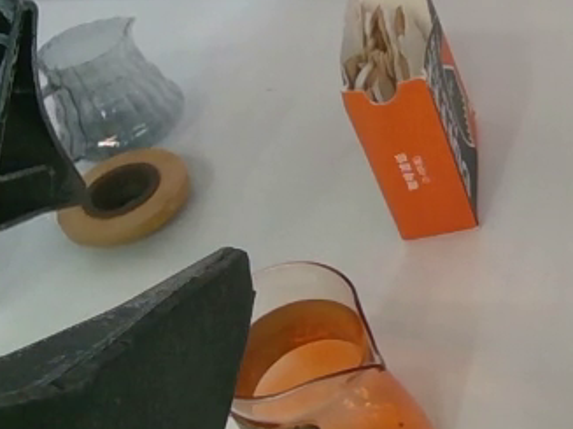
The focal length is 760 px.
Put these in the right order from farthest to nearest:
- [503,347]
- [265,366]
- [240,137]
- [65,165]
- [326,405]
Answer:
[240,137]
[503,347]
[65,165]
[265,366]
[326,405]

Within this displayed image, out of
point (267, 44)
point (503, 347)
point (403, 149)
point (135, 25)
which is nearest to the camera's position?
point (503, 347)

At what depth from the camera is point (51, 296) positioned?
59.2cm

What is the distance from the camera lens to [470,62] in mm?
639

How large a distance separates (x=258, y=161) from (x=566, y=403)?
1.076 ft

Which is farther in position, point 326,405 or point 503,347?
point 503,347

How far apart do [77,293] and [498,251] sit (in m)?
0.30

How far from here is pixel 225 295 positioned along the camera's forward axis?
0.454 feet

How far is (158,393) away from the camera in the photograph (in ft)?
0.37

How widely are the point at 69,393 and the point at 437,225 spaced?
0.43 m

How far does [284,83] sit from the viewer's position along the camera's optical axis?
2.317 ft

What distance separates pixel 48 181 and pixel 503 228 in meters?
0.27

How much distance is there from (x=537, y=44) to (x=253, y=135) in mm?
257

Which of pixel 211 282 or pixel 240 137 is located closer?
pixel 211 282

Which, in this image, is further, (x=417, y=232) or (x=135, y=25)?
(x=135, y=25)

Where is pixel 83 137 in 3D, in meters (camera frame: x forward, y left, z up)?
(0.683, 0.162, 0.065)

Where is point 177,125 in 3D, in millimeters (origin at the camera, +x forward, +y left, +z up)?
(707, 91, 80)

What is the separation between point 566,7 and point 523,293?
13.31 inches

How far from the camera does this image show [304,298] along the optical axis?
35.6cm

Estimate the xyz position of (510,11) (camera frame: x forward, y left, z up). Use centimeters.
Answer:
(67.9, -20.8, 19.2)

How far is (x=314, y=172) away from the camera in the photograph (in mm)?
600

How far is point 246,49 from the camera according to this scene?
77.0 centimetres

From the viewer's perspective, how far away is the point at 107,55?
650mm
